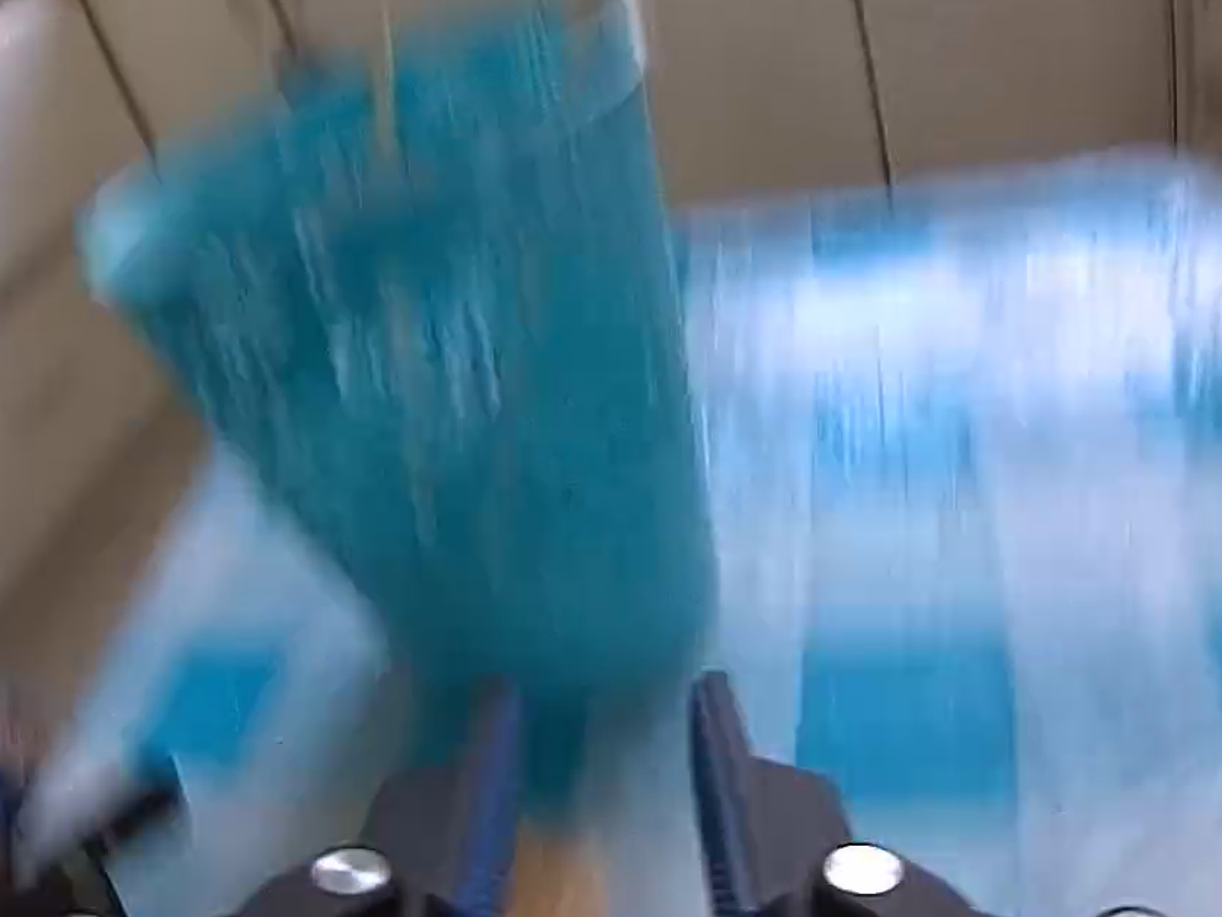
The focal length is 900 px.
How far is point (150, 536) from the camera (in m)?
1.182
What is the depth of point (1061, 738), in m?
0.191
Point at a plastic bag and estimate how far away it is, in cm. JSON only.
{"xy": [418, 300], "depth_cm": 14.7}
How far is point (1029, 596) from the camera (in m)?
0.226
